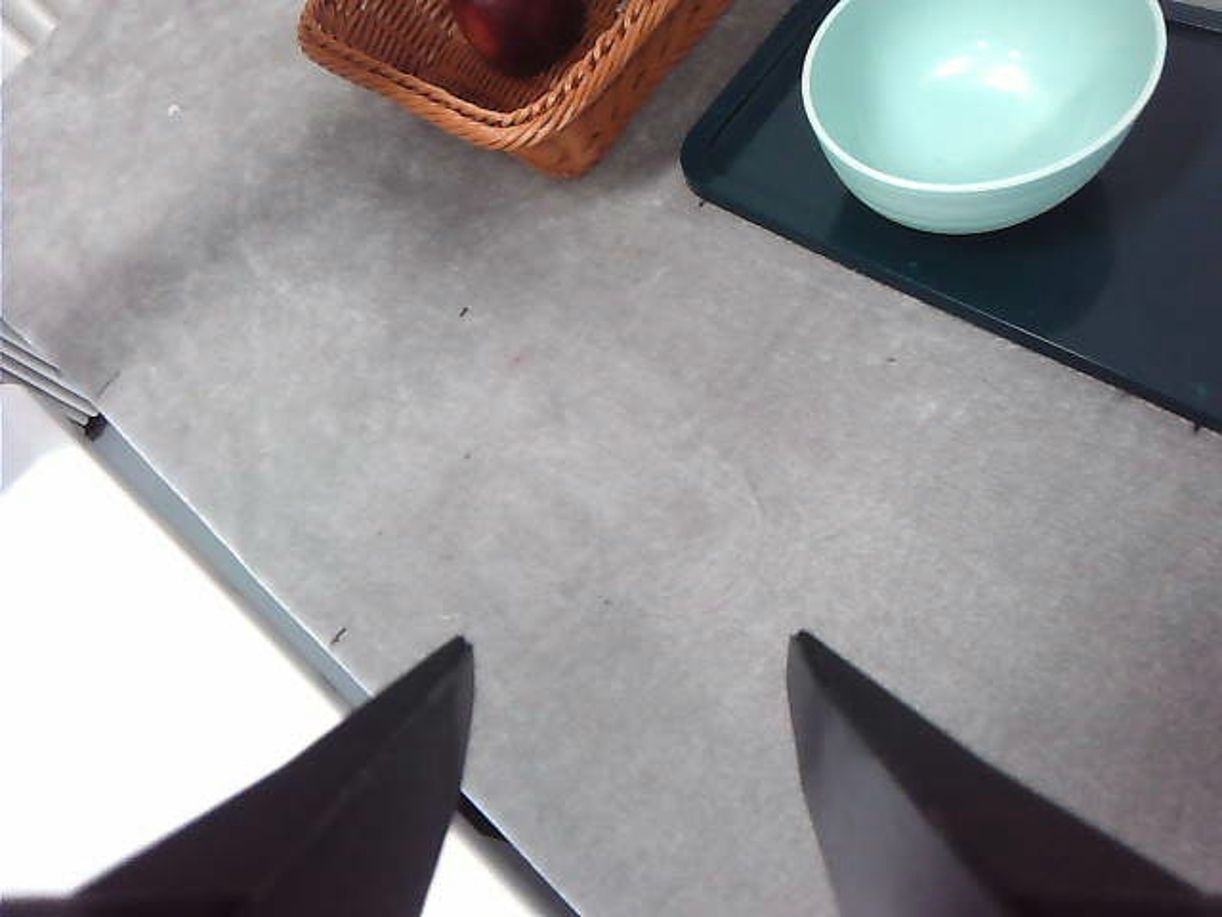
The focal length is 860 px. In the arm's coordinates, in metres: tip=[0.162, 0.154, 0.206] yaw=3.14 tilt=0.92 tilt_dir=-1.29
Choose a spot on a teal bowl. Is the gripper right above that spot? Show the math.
Teal bowl: at (961, 113)
Spot straight below the gripper: (824, 808)
Gap right in the picture: about 0.088 m
Gap up in the picture: about 0.266 m
Picture right, in the arm's axes = (cos(yaw), sin(yaw)) = (cos(3.14), sin(3.14)) = (-1.000, 0.002)
Picture up, in the arm's axes = (-sin(yaw), cos(yaw)) = (-0.002, -1.000)
Move = gap right * picture right + gap up * picture up = 0.088 * (-1.000, 0.002) + 0.266 * (-0.002, -1.000) = (-0.089, -0.266) m
New position = tip + move = (0.162, 0.154) + (-0.089, -0.266) = (0.073, -0.112) m
Length of the move = sqrt((-0.089)^2 + (-0.266)^2) = 0.280 m
Lined up (within 0.02 m)? 0.280 >= 0.02, so no
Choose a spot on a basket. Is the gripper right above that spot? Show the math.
Basket: at (401, 48)
Spot straight below the gripper: (824, 808)
Gap right in the picture: about -0.181 m
Gap up in the picture: about 0.388 m
Picture right, in the arm's axes = (cos(yaw), sin(yaw)) = (cos(3.14), sin(3.14)) = (-1.000, 0.002)
Picture up, in the arm's axes = (-sin(yaw), cos(yaw)) = (-0.002, -1.000)
Move = gap right * picture right + gap up * picture up = -0.181 * (-1.000, 0.002) + 0.388 * (-0.002, -1.000) = (0.180, -0.388) m
New position = tip + move = (0.162, 0.154) + (0.180, -0.388) = (0.342, -0.234) m
Length of the move = sqrt(0.180^2 + (-0.388)^2) = 0.428 m
Lined up (within 0.02 m)? 0.428 >= 0.02, so no
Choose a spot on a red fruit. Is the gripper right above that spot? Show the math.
Red fruit: at (520, 37)
Spot straight below the gripper: (824, 808)
Gap right in the picture: about -0.101 m
Gap up in the picture: about 0.344 m
Picture right, in the arm's axes = (cos(yaw), sin(yaw)) = (cos(3.14), sin(3.14)) = (-1.000, 0.002)
Picture up, in the arm's axes = (-sin(yaw), cos(yaw)) = (-0.002, -1.000)
Move = gap right * picture right + gap up * picture up = -0.101 * (-1.000, 0.002) + 0.344 * (-0.002, -1.000) = (0.100, -0.344) m
New position = tip + move = (0.162, 0.154) + (0.100, -0.344) = (0.262, -0.190) m
Length of the move = sqrt(0.100^2 + (-0.344)^2) = 0.358 m
Lined up (within 0.02 m)? 0.358 >= 0.02, so no
